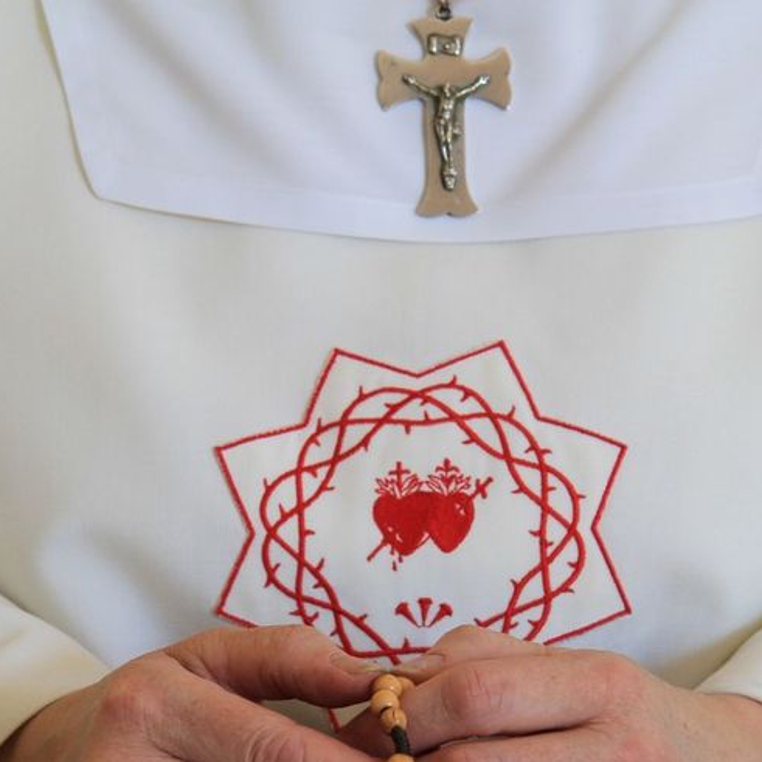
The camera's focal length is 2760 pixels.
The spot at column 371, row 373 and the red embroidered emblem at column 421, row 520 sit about 55 millimetres from each other.
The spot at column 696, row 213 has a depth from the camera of 960 millimetres.
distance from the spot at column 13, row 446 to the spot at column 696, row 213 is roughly 249 millimetres
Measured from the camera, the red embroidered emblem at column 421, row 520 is 924 millimetres away.
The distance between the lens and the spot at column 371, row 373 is 938 millimetres.
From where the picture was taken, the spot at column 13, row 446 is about 947 millimetres away.
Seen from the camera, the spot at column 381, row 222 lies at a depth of 953 millimetres.
